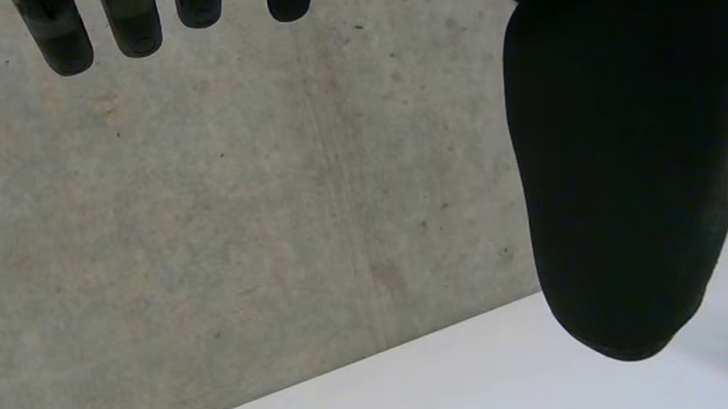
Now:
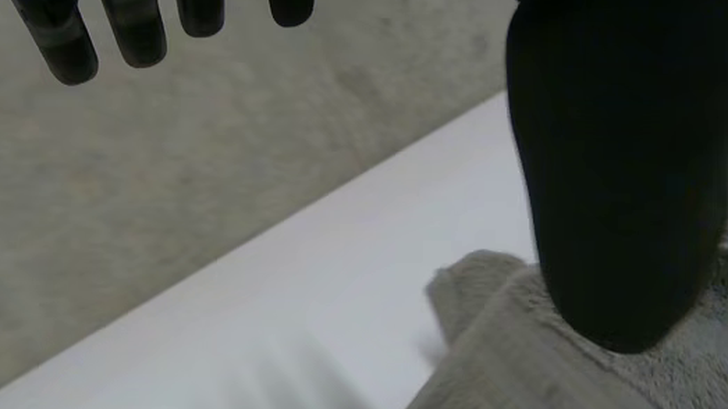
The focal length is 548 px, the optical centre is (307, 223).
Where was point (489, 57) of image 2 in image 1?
[512, 267]
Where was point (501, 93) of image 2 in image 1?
[518, 302]
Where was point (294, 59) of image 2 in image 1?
[335, 245]
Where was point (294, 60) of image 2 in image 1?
[335, 246]
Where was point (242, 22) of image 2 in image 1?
[296, 209]
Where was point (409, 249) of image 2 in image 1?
out of view
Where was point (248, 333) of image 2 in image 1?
out of view
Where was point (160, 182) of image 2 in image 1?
[195, 333]
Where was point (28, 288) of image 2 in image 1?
[59, 406]
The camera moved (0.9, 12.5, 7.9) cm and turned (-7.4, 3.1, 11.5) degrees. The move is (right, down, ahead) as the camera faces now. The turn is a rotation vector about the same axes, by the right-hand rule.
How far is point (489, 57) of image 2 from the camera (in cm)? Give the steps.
Same point in image 1: (512, 267)
Lens distortion: small
Corrected for the turn = (512, 267) rotated by (7.4, -3.1, -11.5) degrees = (477, 158)
Parallax in y = 158 - 57 = 101 px
Pixels from centre = 158 - 223 = -65 px
Depth = (focal length * move down - pixels from centre * move ahead) / parallax = (548 * 12.5 - (-65) * 7.9) / 101 = (6850 - (-513.5)) / 101 = 7363.5 / 101 = 72.9 cm
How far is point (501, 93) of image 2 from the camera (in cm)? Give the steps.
Same point in image 1: (518, 302)
Lens distortion: small
Corrected for the turn = (518, 302) rotated by (7.4, -3.1, -11.5) degrees = (488, 191)
Parallax in y = 191 - 93 = 98 px
Pixels from centre = 191 - 223 = -32 px
Depth = (focal length * move down - pixels from centre * move ahead) / parallax = (548 * 12.5 - (-32) * 7.9) / 98 = (6850 - (-252.8)) / 98 = 7102.8 / 98 = 72.5 cm
